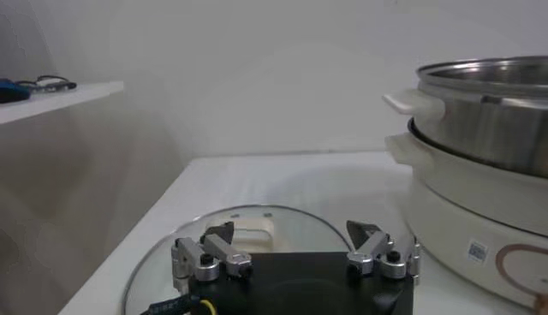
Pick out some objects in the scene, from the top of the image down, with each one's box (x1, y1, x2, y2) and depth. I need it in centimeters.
1. stainless steel steamer pot: [383, 56, 548, 178], 23.9 cm
2. blue computer mouse: [0, 79, 31, 104], 38.5 cm
3. white electric cooker: [386, 133, 548, 308], 26.9 cm
4. white electric cooker: [61, 152, 530, 315], 53.6 cm
5. glass pot lid: [122, 205, 351, 315], 32.6 cm

